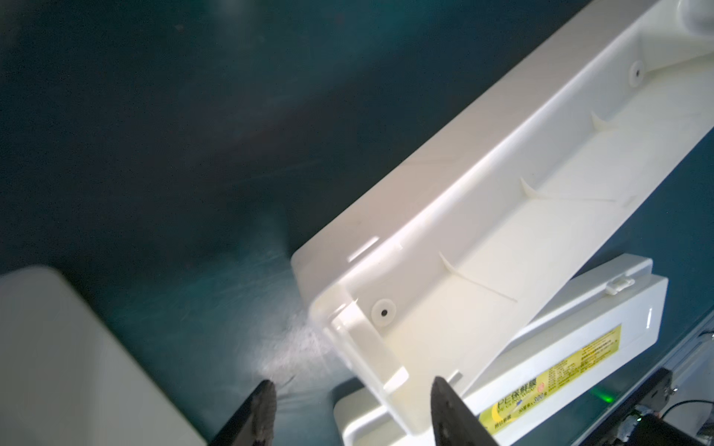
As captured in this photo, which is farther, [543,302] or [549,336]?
[549,336]

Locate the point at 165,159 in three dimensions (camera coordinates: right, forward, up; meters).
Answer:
(-0.085, 0.114, 0.034)

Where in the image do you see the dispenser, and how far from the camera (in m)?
(502, 231), 0.178 m

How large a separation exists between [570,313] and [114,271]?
1.045ft

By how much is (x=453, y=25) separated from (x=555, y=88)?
0.221 ft

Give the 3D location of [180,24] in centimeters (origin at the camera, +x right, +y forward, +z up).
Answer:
(-7.3, 10.5, 8.5)

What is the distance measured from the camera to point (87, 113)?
10.2cm

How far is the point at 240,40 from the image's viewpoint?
0.372 ft

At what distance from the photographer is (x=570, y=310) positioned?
21.6 cm

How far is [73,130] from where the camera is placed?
10.1 centimetres

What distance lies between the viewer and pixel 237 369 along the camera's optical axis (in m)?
0.15

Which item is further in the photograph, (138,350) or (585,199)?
(585,199)

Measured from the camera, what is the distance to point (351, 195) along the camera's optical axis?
14.7 cm

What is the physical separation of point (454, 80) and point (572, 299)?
0.20 metres

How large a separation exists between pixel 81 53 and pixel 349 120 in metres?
0.11

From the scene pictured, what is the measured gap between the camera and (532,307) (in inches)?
5.34

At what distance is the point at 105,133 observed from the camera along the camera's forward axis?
4.12 inches

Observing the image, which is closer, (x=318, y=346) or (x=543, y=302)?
(x=543, y=302)
